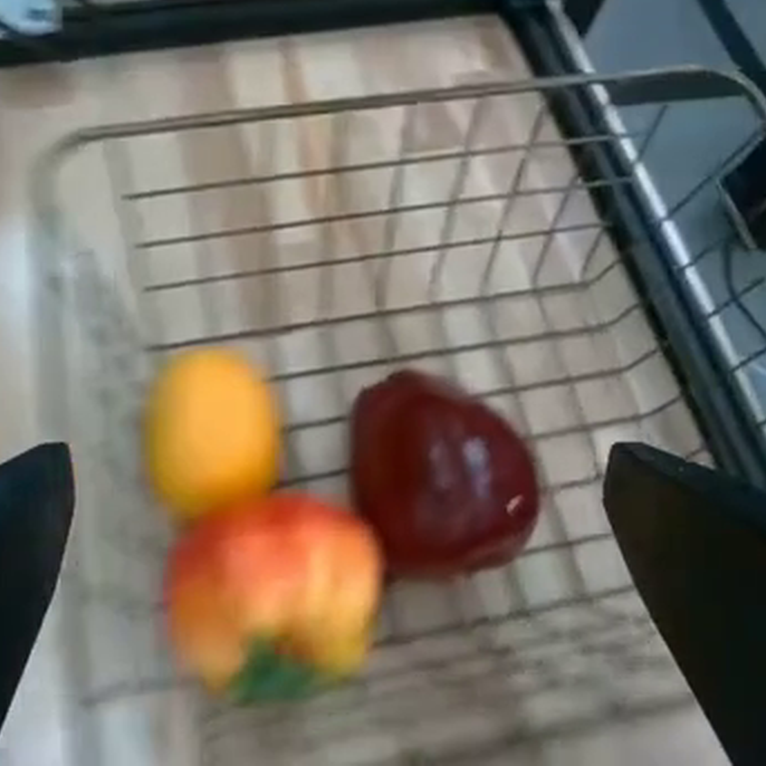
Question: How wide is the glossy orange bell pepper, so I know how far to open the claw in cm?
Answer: ~7 centimeters

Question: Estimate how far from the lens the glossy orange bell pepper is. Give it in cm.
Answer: ~24 centimeters

